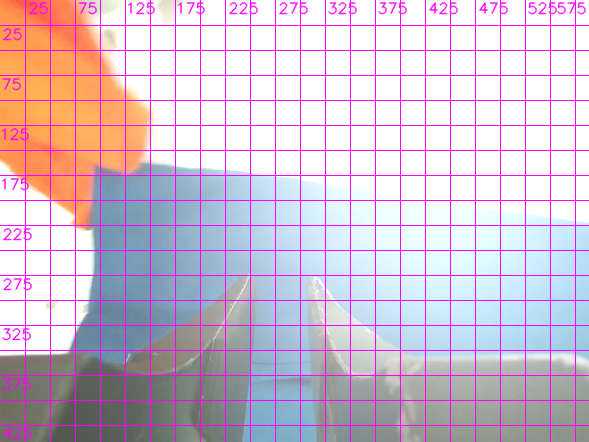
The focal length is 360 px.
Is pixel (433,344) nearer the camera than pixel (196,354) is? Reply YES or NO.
NO
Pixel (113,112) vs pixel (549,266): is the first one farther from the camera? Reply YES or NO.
NO
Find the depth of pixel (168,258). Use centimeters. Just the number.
20.0
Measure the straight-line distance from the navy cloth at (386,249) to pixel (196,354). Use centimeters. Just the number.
16.0
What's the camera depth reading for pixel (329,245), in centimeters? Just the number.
21.0
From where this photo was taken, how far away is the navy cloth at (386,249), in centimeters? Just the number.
21.4
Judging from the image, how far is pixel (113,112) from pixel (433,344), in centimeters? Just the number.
21.5
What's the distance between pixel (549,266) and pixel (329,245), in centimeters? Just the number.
14.2
